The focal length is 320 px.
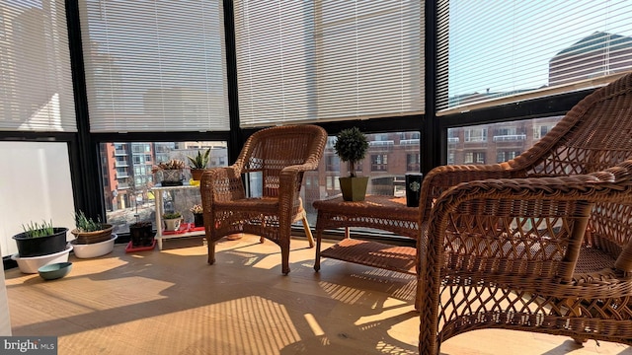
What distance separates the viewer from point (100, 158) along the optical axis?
284cm

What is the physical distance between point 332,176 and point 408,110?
0.84 m

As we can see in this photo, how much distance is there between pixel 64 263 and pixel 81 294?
1.64 ft

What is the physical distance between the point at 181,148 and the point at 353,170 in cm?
179

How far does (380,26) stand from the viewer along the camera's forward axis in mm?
2352

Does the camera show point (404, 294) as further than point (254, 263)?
No

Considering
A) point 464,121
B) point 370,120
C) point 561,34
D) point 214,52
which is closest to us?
point 561,34

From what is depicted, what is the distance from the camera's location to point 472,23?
1.96 meters

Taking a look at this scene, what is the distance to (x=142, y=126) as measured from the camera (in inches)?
111

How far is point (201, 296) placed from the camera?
172 centimetres

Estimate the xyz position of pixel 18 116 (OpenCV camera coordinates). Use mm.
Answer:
(-2201, -449, 2330)

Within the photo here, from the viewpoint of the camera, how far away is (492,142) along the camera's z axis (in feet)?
6.43

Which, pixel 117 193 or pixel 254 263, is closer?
pixel 254 263

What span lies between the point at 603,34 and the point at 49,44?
3.57 meters

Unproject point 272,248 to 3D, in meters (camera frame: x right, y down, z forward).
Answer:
(-0.36, 0.58, 2.56)

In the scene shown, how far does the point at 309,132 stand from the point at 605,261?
190cm

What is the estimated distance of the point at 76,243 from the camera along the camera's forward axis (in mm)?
2441

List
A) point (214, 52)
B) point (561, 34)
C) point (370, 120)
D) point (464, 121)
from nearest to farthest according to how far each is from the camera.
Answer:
point (561, 34)
point (464, 121)
point (370, 120)
point (214, 52)

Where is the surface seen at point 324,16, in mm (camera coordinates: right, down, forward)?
(69, -1318, 2574)

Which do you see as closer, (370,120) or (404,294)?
(404,294)

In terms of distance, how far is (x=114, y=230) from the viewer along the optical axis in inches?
114

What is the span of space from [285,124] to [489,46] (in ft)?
5.31

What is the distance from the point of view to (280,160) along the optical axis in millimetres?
2625
